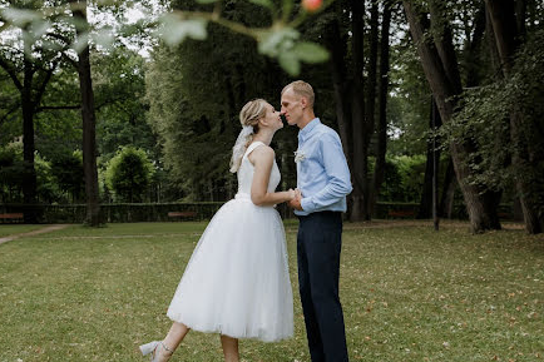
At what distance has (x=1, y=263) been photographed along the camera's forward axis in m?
12.4

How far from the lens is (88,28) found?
3.19ft

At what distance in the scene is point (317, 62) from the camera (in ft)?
2.64

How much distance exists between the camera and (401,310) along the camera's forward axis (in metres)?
7.92

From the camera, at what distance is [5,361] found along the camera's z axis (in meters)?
5.61

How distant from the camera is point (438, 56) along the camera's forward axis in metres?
16.3

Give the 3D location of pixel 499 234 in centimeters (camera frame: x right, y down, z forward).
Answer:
(569, 134, 1633)

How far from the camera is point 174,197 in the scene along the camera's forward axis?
3901 centimetres

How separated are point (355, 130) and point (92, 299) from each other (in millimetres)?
15561

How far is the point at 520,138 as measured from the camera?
13224 mm

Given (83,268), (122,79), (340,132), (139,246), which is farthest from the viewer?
(122,79)

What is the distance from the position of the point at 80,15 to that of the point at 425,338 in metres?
6.08

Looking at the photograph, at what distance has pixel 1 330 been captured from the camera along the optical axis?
6.76 meters

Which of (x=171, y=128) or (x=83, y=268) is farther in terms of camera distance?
(x=171, y=128)

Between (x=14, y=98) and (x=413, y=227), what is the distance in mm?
20786

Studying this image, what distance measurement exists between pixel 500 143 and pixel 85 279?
9.00 m

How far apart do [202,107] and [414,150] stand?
12.3 metres

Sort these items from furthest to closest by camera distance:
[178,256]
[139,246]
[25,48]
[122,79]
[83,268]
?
[122,79] → [139,246] → [178,256] → [83,268] → [25,48]

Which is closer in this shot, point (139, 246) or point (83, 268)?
point (83, 268)

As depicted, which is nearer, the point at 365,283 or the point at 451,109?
the point at 365,283

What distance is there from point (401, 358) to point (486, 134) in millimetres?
8715

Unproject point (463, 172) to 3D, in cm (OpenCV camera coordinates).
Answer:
(476, -23, 1615)

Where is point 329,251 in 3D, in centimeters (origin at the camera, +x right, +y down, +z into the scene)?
(41, 50, 460)
